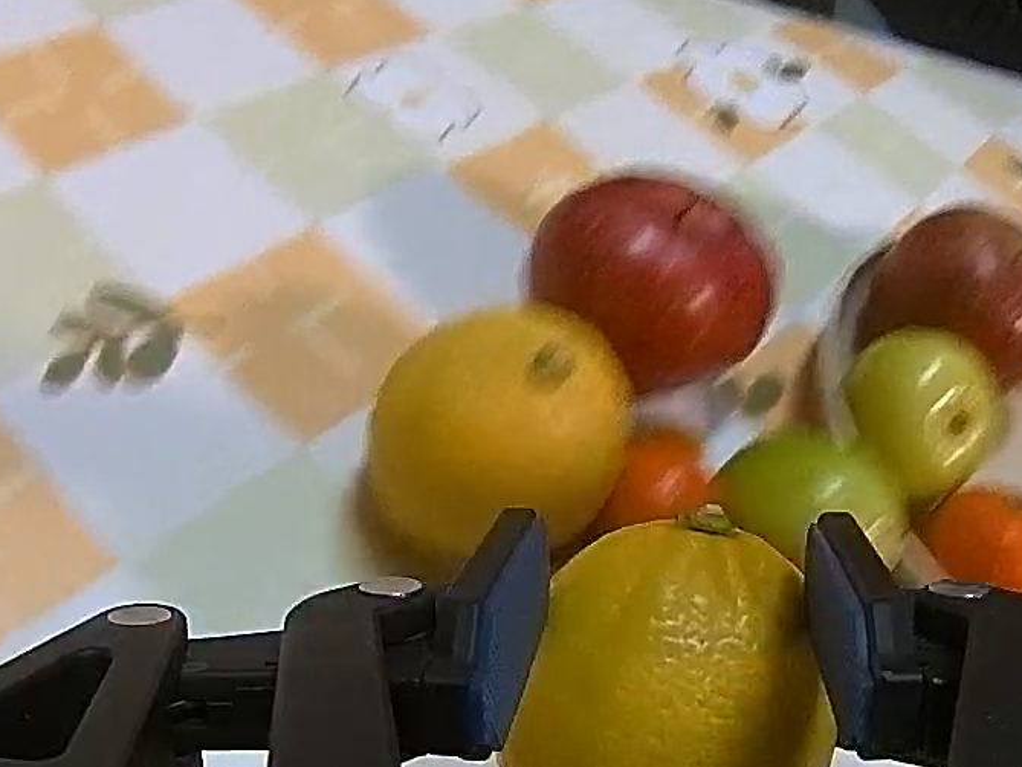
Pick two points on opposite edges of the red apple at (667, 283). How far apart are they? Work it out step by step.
Real span ≈ 6.1 cm
Endpoints: (568, 196), (747, 354)
Span in pixels = √((747 − 568)² + (354 − 196)²) = 239 px
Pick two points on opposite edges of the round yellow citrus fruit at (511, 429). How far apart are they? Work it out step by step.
Real span ≈ 5.7 cm
Endpoints: (367, 463), (629, 403)
Span in pixels = √((629 − 367)² + (463 − 403)²) = 269 px
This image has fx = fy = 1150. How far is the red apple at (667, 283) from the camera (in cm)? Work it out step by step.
Depth = focal length × real span ÷ span in pixels = 1150 × 6.1 ÷ 239 = 29.4 cm
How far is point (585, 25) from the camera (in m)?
0.455
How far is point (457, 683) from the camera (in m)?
0.101
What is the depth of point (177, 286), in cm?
27.5
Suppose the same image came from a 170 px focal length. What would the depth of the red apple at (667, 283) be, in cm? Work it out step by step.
Depth = focal length × real span ÷ span in pixels = 170 × 6.1 ÷ 239 = 4.3 cm
